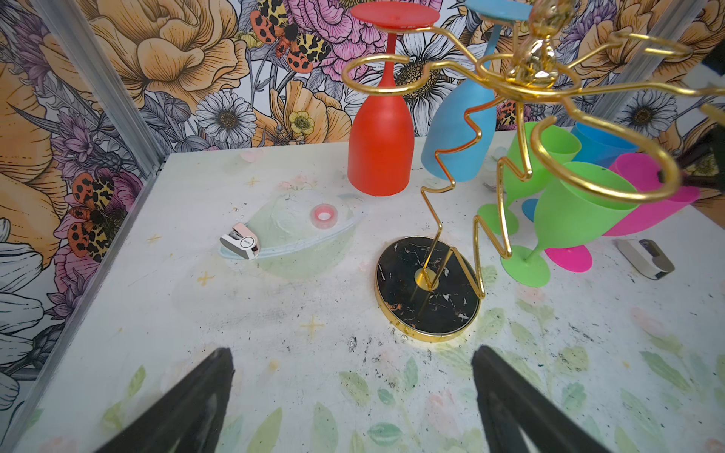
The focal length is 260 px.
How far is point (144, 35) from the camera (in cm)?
46.5
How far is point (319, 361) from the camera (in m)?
0.325
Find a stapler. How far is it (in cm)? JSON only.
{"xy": [239, 244], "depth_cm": 40.6}
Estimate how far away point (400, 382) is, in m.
0.313
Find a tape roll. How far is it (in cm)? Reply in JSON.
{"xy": [324, 214], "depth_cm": 47.8}
